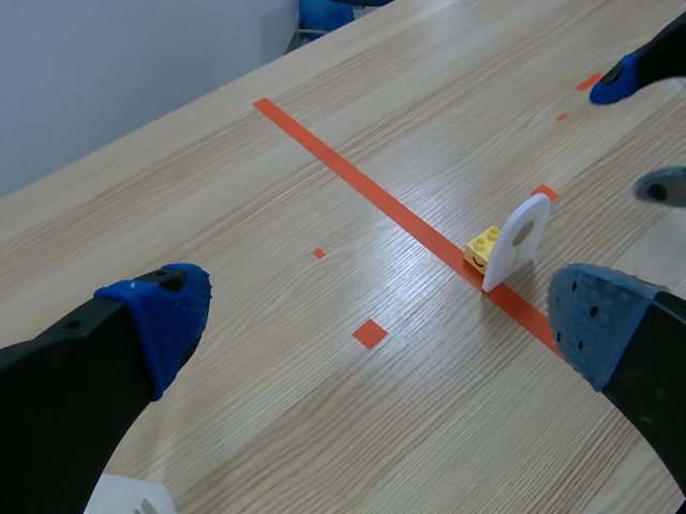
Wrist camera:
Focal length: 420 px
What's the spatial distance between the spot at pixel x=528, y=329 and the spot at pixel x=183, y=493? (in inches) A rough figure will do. About 11 inches.
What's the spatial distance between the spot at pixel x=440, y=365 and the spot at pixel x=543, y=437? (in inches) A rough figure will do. About 3 inches.
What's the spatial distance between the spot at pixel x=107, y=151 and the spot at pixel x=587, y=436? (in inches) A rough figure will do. About 21 inches.
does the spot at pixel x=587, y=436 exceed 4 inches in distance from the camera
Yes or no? Yes.
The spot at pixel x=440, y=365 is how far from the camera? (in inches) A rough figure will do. About 12 inches.
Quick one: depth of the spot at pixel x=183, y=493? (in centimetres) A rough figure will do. About 27 centimetres.
